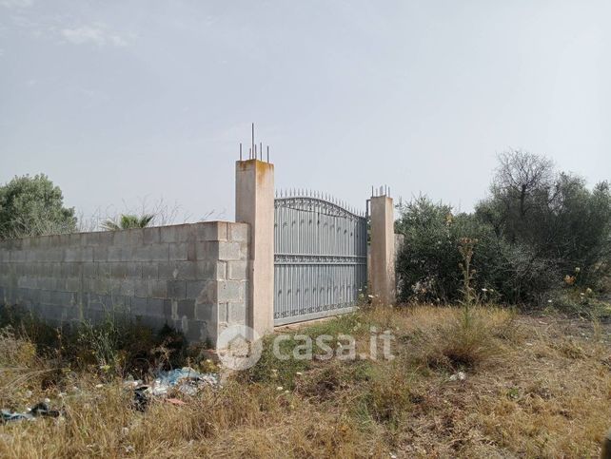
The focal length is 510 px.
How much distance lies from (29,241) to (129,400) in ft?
20.5

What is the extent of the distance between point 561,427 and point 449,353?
5.23 ft

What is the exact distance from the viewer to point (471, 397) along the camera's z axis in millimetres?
4680

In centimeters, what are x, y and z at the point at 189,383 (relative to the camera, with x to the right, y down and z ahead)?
(-116, 155, 513)

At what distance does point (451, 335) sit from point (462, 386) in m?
0.79

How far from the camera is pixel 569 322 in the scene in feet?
26.2

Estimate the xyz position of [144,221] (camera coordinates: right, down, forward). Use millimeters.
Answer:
(-3409, -161, 10789)

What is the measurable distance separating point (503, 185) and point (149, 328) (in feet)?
36.5

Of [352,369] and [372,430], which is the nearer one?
[372,430]

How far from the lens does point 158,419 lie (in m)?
4.05

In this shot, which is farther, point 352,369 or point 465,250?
point 465,250

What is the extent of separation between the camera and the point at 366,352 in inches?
234

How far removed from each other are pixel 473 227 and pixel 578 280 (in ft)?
11.7

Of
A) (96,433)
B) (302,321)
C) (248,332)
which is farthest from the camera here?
(302,321)

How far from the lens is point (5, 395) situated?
486 centimetres

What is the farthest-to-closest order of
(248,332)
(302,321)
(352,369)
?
(302,321) > (248,332) > (352,369)

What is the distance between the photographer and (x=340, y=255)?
29.5 feet

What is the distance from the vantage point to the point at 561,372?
528 centimetres

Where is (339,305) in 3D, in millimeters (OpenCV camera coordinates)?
(591, 1333, 8938)

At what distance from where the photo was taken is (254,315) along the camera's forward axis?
6.50 m

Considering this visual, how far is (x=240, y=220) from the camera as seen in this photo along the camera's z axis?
21.9ft

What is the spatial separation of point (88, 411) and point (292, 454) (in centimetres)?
172
